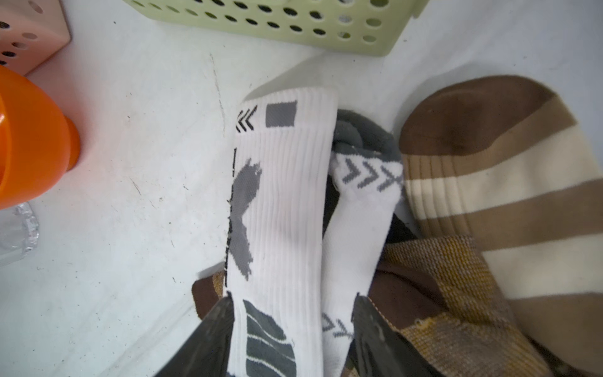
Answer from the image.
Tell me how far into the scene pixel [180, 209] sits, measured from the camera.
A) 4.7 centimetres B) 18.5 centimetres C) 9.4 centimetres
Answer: B
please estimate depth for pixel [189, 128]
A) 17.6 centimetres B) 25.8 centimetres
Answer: A
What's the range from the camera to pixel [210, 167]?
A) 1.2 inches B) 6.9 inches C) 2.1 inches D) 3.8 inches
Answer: B
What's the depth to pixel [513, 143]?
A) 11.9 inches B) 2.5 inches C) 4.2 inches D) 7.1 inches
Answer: C
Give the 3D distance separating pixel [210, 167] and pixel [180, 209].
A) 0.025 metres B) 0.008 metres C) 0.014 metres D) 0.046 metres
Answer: D
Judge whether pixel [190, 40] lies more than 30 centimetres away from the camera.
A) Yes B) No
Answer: B
